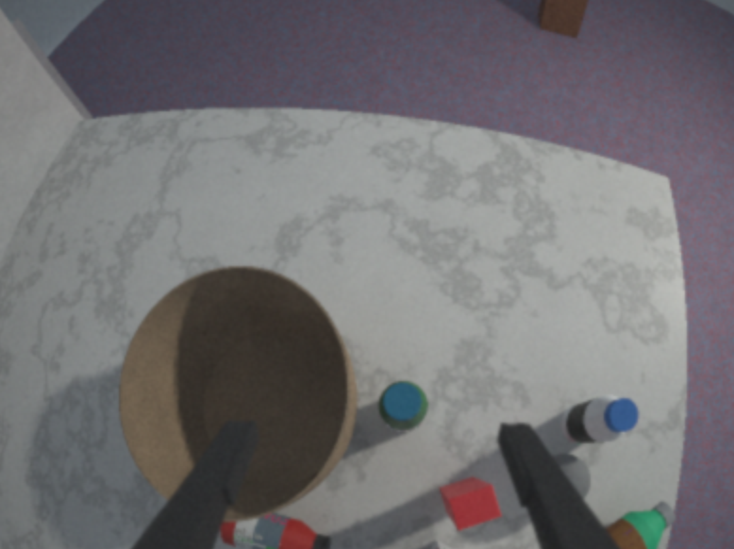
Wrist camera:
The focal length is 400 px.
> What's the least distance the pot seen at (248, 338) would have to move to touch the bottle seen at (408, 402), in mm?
18 mm
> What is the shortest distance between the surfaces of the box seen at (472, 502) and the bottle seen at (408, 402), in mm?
66 mm
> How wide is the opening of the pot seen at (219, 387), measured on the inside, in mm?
205 mm
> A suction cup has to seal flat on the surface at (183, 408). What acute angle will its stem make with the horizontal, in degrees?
12°
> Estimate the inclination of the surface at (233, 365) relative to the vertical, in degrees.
89°
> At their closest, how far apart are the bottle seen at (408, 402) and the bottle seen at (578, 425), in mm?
150 mm
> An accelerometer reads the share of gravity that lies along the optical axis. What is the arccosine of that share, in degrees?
26°
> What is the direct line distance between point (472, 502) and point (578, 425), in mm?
141 mm
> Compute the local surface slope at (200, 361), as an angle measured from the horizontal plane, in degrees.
77°
